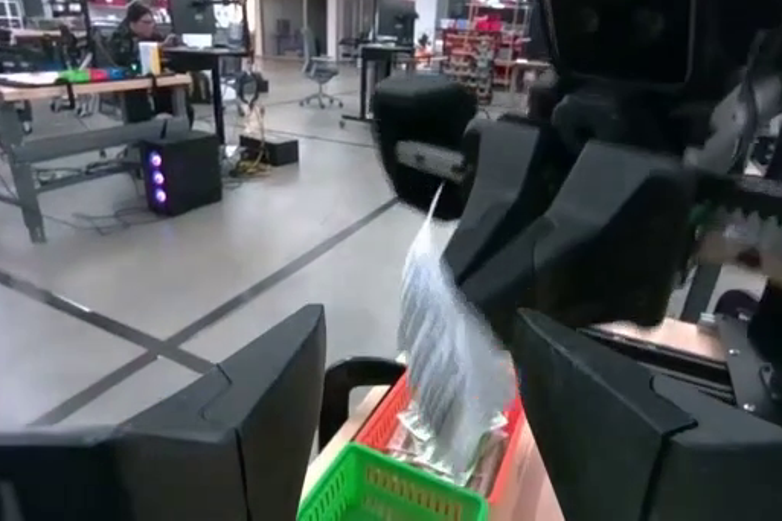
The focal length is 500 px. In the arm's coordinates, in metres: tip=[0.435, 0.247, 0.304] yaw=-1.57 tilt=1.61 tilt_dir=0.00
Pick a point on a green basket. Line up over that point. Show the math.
Green basket: pixel (372, 489)
Spot straight below the gripper: (429, 336)
Offset right in the image ≈ -0.014 m
Offset up in the image ≈ 0.204 m, ignoring height (the point only appears below the landing spot because of the viewpoint)
Image right, in the arm's axes = (cos(yaw), sin(yaw)) = (cos(-1.57), sin(-1.57)) = (0.001, -1.000)
Image up, in the arm's axes = (-sin(yaw), cos(yaw)) = (1.000, 0.001)
Move = offset right × image right + offset up × image up = -0.014 × (0.001, -1.000) + 0.204 × (1.000, 0.001) = (0.204, 0.014) m
Goal = tip + move = (0.435, 0.247) + (0.204, 0.014) = (0.639, 0.261) m
Distance to move = √(0.204² + 0.014²) = 0.204 m
Lined up before the move (within 0.02 m)? 0.204 ≥ 0.02, so no
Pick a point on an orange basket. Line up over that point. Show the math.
Orange basket: pixel (375, 434)
Spot straight below the gripper: (429, 336)
Offset right in the image ≈ -0.013 m
Offset up in the image ≈ 0.237 m, ignoring height (the point only appears below the landing spot because of the viewpoint)
Image right, in the arm's axes = (cos(yaw), sin(yaw)) = (cos(-1.57), sin(-1.57)) = (0.001, -1.000)
Image up, in the arm's axes = (-sin(yaw), cos(yaw)) = (1.000, 0.001)
Move = offset right × image right + offset up × image up = -0.013 × (0.001, -1.000) + 0.237 × (1.000, 0.001) = (0.237, 0.013) m
Goal = tip + move = (0.435, 0.247) + (0.237, 0.013) = (0.672, 0.260) m
Distance to move = √(0.237² + 0.013²) = 0.237 m
Lined up before the move (within 0.02 m)? 0.237 ≥ 0.02, so no
